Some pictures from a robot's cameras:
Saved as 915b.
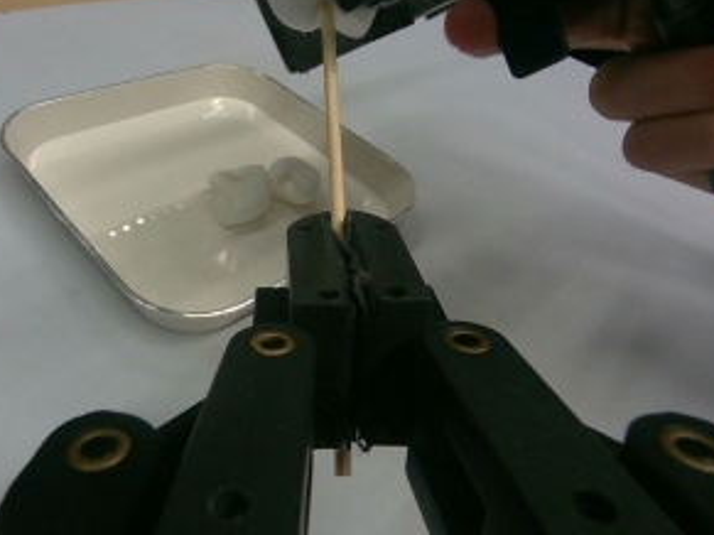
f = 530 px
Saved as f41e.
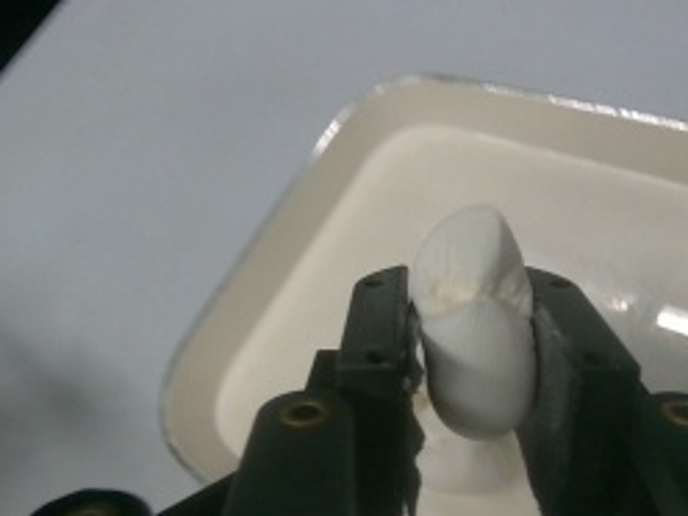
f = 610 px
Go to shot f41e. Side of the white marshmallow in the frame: right.
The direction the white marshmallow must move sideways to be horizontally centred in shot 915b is right.
